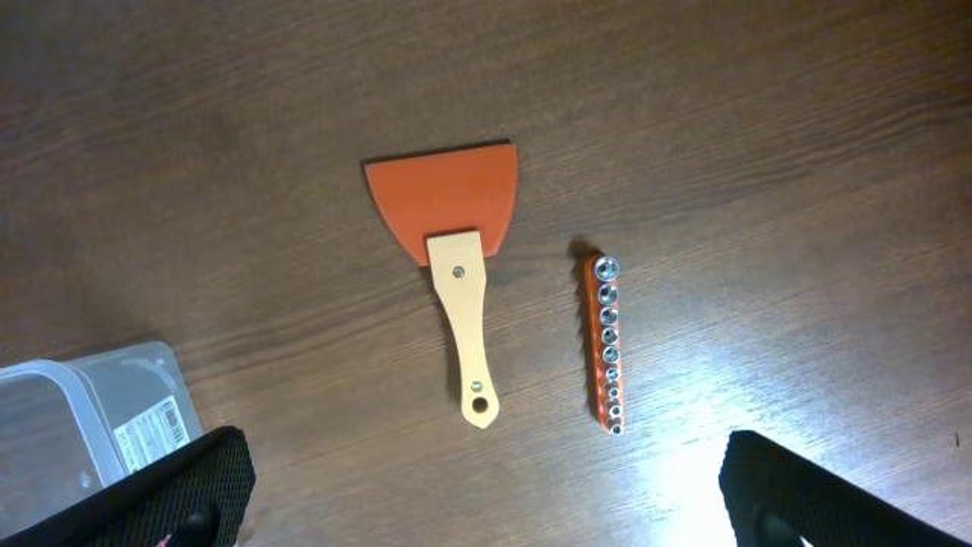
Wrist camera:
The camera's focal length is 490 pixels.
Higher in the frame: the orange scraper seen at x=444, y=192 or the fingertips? In the frame, the orange scraper seen at x=444, y=192 appears higher than the fingertips.
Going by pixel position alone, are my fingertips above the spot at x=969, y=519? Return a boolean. True.
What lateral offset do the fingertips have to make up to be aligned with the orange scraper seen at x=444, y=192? About 26 millimetres to the left.
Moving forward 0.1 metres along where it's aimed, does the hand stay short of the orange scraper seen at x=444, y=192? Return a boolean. true
